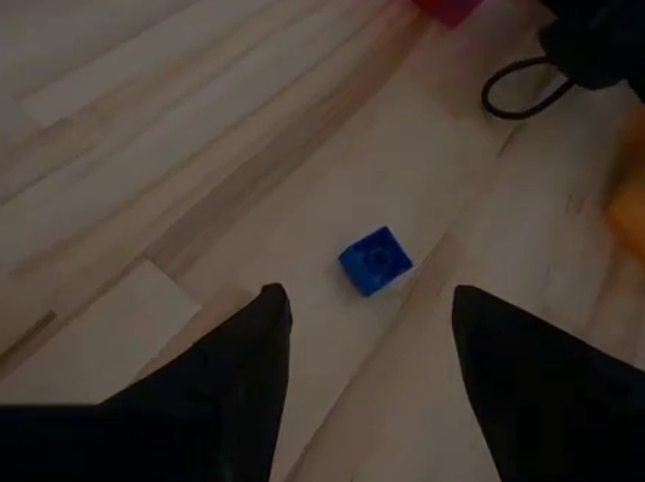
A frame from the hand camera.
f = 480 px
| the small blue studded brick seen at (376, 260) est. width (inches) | 1.5 |
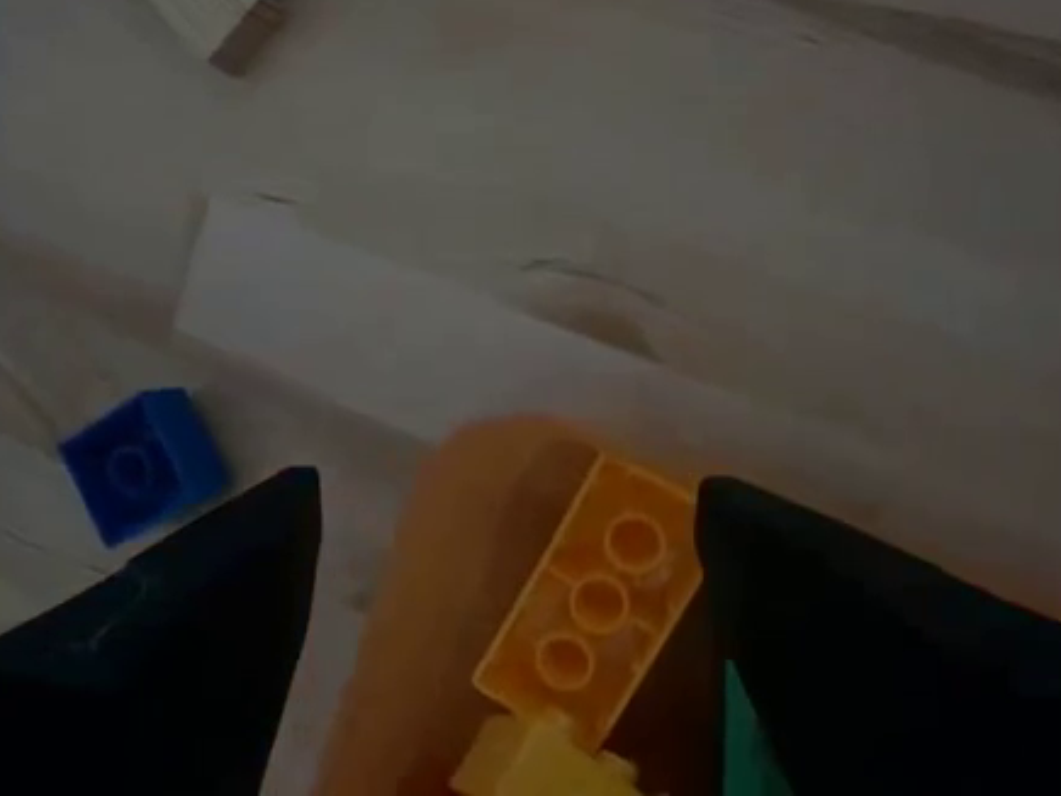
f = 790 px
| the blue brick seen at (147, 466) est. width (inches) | 1.4 |
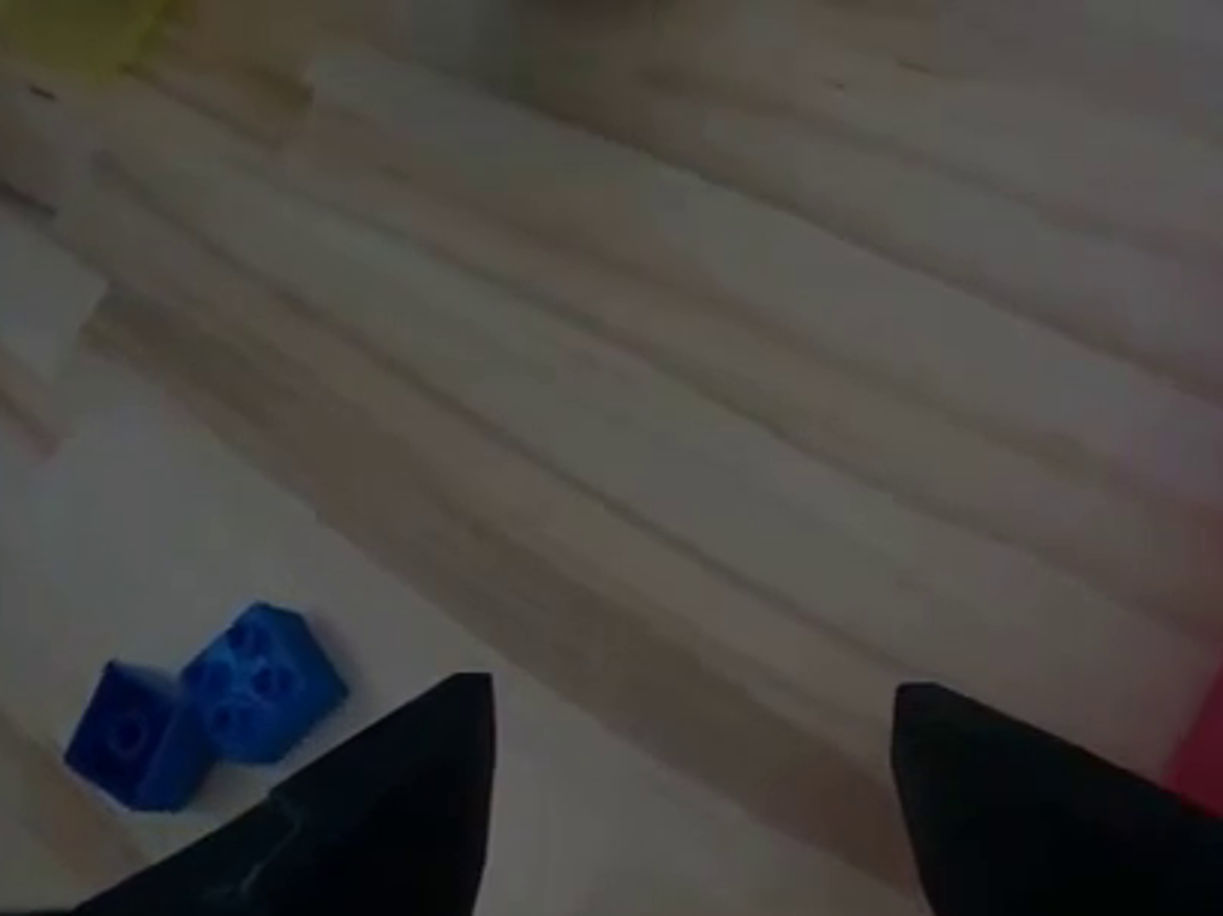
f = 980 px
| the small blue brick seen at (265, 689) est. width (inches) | 1.5 |
